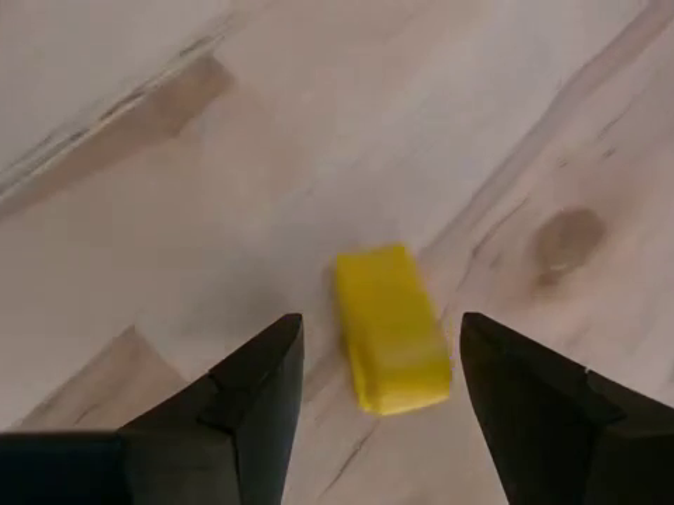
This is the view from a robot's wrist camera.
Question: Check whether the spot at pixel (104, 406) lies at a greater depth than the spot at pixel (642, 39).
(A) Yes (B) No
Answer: (B)

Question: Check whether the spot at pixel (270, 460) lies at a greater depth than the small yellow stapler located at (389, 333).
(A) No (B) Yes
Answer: (A)

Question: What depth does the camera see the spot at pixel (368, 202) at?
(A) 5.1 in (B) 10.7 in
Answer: (A)

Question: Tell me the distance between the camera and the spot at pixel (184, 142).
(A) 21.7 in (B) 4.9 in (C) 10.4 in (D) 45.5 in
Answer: (B)

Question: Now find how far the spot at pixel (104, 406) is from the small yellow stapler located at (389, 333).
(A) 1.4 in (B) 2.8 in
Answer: (B)

